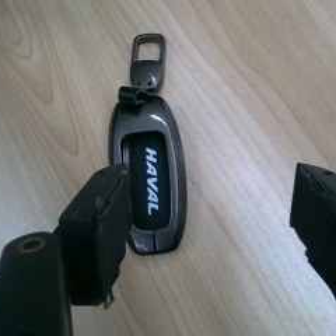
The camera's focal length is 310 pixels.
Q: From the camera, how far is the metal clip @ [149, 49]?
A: 20.2cm.
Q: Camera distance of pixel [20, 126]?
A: 19.6cm.
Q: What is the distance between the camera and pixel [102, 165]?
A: 18.6cm.
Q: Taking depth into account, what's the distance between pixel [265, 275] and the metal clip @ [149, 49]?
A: 15.7cm.
